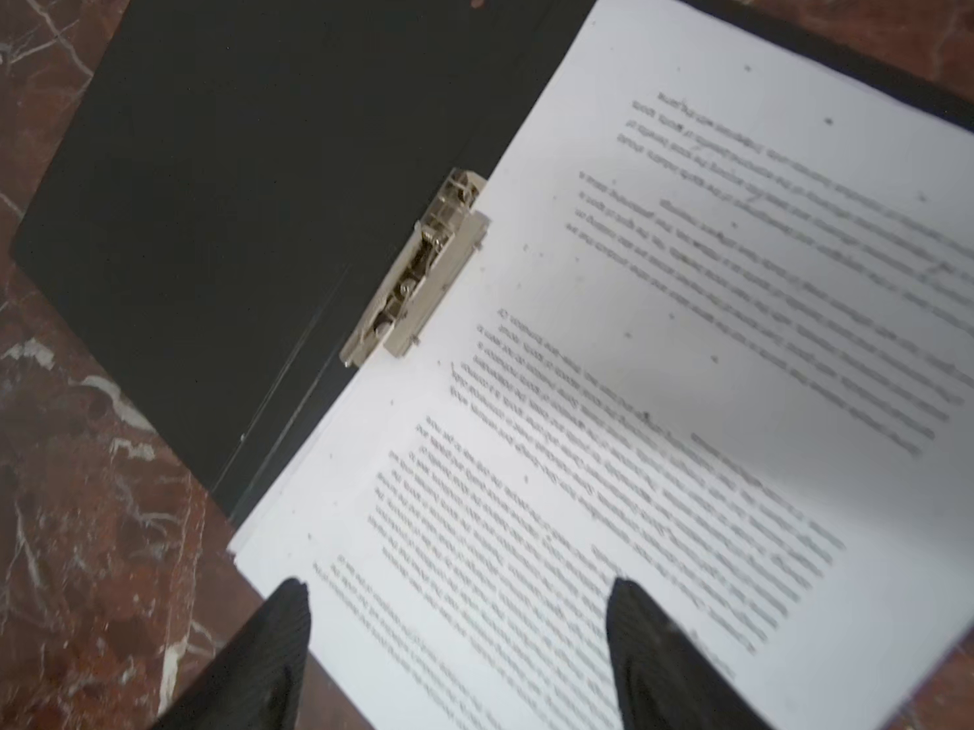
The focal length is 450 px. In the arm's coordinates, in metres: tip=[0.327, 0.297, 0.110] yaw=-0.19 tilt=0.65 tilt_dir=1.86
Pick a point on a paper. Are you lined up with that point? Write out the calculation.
Paper: at (748, 382)
Going straight down, the gripper lands at: (526, 499)
Error right in the picture ≈ 0.083 m
Error up in the picture ≈ 0.044 m
Picture right, in the arm's axes = (cos(yaw), sin(yaw)) = (cos(-0.19), sin(-0.19)) = (0.982, -0.189)
Picture up, in the arm's axes = (-sin(yaw), cos(yaw)) = (0.189, 0.982)
Move = error right × picture right + error up × picture up = 0.083 × (0.982, -0.189) + 0.044 × (0.189, 0.982) = (0.090, 0.028) m
Target = tip + move = (0.327, 0.297) + (0.090, 0.028) = (0.417, 0.325) m
Distance to move = √(0.090² + 0.028²) = 0.094 m
Lined up (within 0.02 m)? 0.094 ≥ 0.02, so no
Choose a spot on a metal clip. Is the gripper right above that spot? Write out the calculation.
Metal clip: at (445, 239)
Going straight down, the gripper lands at: (526, 499)
Error right in the picture ≈ -0.035 m
Error up in the picture ≈ 0.107 m
Picture right, in the arm's axes = (cos(yaw), sin(yaw)) = (cos(-0.19), sin(-0.19)) = (0.982, -0.189)
Picture up, in the arm's axes = (-sin(yaw), cos(yaw)) = (0.189, 0.982)
Move = error right × picture right + error up × picture up = -0.035 × (0.982, -0.189) + 0.107 × (0.189, 0.982) = (-0.014, 0.112) m
Target = tip + move = (0.327, 0.297) + (-0.014, 0.112) = (0.313, 0.409) m
Distance to move = √((-0.014)² + 0.112²) = 0.113 m
Lined up (within 0.02 m)? 0.113 ≥ 0.02, so no
